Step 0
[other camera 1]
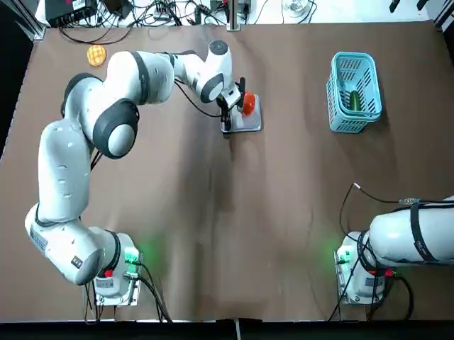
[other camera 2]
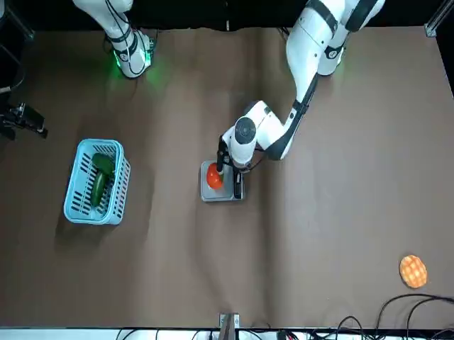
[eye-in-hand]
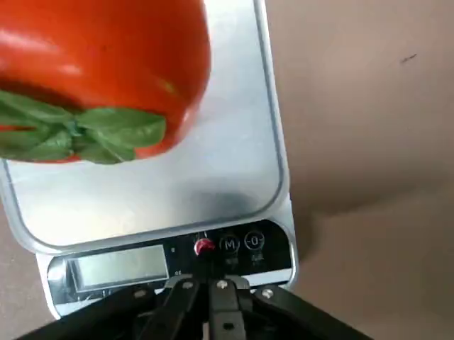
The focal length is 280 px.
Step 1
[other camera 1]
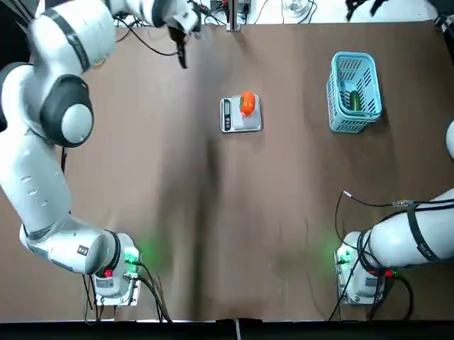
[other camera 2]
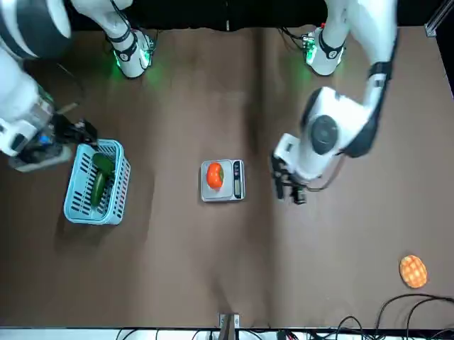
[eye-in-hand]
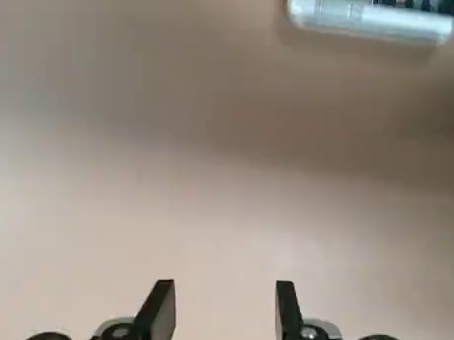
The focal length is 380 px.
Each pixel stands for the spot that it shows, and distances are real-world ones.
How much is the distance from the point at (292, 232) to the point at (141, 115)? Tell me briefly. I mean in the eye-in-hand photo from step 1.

About 7.1 inches apart.

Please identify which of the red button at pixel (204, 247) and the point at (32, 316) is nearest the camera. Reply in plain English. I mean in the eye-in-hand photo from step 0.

The red button at pixel (204, 247), by the look of it.

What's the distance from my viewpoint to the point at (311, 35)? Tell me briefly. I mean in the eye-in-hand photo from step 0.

6.6 inches or so.

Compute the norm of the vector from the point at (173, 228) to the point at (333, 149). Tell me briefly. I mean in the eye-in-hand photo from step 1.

That's roughly 6.7 inches.

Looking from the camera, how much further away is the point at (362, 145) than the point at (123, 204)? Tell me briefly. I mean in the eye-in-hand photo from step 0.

Roughly 1.3 inches.

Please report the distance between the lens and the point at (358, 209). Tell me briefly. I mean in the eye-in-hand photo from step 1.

It's roughly 14.4 inches from the lens.

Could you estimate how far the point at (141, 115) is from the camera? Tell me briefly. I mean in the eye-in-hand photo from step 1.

The point at (141, 115) sits about 14.0 inches away.

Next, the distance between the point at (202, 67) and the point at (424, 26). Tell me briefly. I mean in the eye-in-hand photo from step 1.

The distance is about 7.7 inches.

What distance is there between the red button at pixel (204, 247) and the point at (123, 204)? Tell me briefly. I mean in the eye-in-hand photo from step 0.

My estimate is 1.9 inches.

